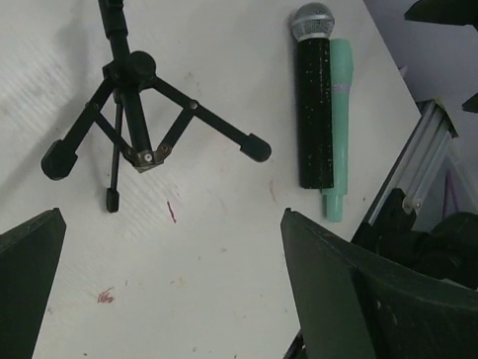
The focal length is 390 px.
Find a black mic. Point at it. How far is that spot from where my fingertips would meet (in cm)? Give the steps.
Where the fingertips would meet: at (171, 220), depth ≈ 14.9 cm
Black mic: at (314, 21), depth ≈ 46.5 cm
Ahead = object depth - fingertip depth = 46.5 - 14.9 = 31.6 cm
Right of the fingertips ≈ 15.9 cm
Down from the fingertips ≈ -20.0 cm
Distance = sqrt(ahead^2 + right^2 + down^2) = sqrt(31.6^2 + 15.9^2 + (-20.0)^2) = 40.6 cm
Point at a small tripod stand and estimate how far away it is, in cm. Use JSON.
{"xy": [129, 75], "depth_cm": 28.0}
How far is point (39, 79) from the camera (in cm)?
33.2
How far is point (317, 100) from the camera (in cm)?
47.7
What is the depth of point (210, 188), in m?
0.423
